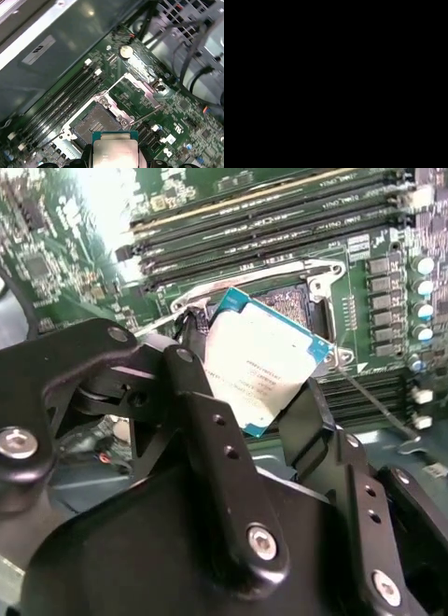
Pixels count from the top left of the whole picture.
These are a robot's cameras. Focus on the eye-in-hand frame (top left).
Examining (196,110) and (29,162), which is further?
(196,110)

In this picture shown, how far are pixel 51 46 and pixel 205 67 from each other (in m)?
0.248

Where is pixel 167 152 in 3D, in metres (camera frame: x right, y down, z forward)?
(0.086, 0.107, 0.240)

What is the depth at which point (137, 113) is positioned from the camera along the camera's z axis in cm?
24.0

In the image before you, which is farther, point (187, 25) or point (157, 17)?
point (157, 17)

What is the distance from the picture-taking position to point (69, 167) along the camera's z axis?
10.3cm

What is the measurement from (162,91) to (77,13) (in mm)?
175

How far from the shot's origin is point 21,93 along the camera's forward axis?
163mm

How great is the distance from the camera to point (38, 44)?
0.115 meters

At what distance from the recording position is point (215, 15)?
0.194 meters

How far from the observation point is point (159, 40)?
0.268 meters

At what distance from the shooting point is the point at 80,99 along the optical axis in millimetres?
229

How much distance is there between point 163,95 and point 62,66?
157 mm

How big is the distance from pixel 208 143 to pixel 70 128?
0.217 meters

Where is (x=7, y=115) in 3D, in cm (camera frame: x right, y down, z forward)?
(-13.1, 3.9, 18.7)

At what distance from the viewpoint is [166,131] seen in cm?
24.2

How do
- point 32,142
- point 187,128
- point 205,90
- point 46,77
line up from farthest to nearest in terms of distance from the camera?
1. point 205,90
2. point 187,128
3. point 32,142
4. point 46,77
